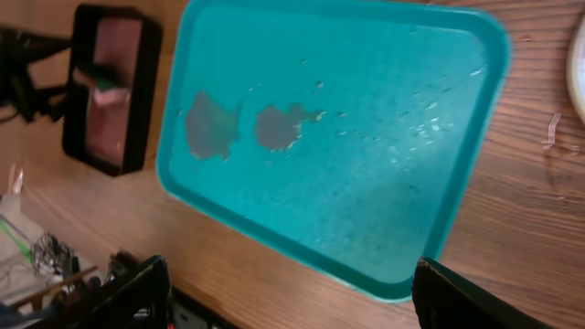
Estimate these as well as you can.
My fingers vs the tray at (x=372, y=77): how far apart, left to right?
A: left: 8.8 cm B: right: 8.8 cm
B
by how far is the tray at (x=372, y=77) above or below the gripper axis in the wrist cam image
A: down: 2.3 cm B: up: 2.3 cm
B
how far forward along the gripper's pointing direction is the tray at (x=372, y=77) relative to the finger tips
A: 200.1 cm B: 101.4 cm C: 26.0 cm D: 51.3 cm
C
